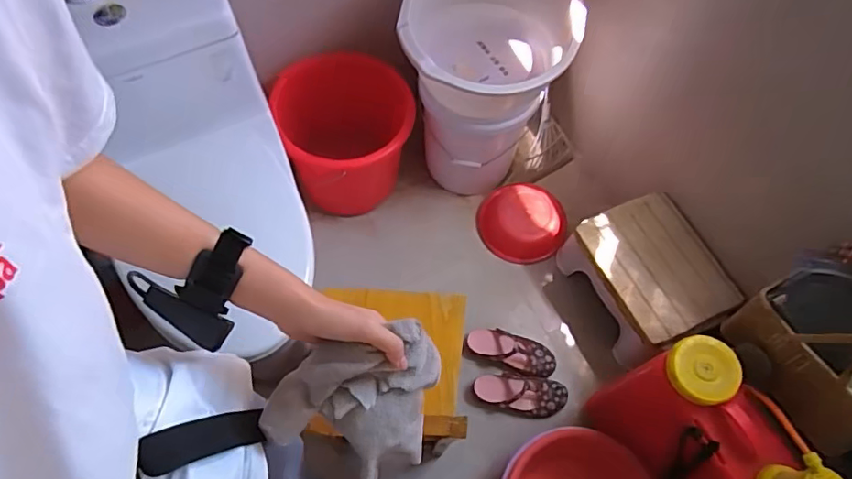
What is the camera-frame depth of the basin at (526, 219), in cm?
156.2
